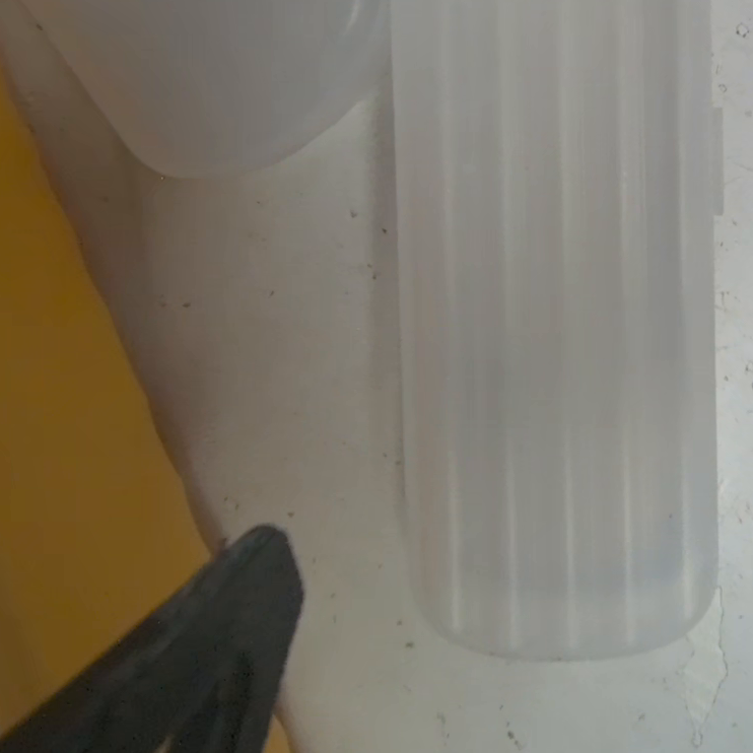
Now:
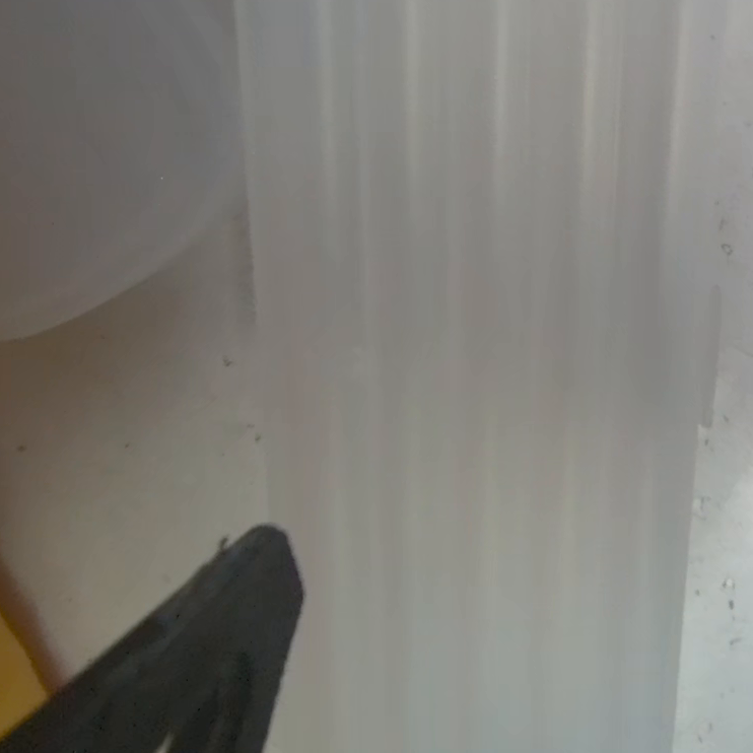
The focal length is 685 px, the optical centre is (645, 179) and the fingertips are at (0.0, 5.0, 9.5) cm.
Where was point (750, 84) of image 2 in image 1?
out of view
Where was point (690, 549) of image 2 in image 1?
[717, 342]
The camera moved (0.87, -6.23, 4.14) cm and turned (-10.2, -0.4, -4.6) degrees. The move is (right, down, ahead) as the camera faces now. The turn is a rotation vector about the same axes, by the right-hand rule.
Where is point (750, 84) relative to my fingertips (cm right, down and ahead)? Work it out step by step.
In image 1: out of view, so can't triangulate
Depth ≈ 11.9 cm
Right of the camera ≈ 1.8 cm
Down from the camera ≈ -1.5 cm
From the fingertips = (right, down, depth) - fingertips = (1.8, -1.5, 11.9) - (0.0, 5.0, 9.5) = (1.8, -6.5, 2.4) cm
Is that point where the fingertips would close? no
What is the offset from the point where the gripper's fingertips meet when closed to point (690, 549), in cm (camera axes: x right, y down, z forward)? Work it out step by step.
In image 1: (717, 342)
Lens distortion: small
Corrected for the turn = (717, 342) rotated by (10.2, 0.4, 4.6) degrees = (712, 223)
Shift in y = 223 - 549 = -326 px
Pixels from centre = 223 - 179 = 44 px
Depth = (focal length × move down - pixels from centre × move ahead) / shift = (685 × (-6.23) - 44 × 4.14) / (-326) = (-4267.55 - 182.16) / (-326) = -4449.71 / (-326) = 13.6 cm
Right of the camera ≈ 0.9 cm
Down from the camera ≈ 6.8 cm
From the fingertips = (right, down, depth) - fingertips = (0.9, 6.8, 13.6) - (0.0, 5.0, 9.5) = (0.9, 1.8, 4.1) cm
Is that point where the fingertips would close? no
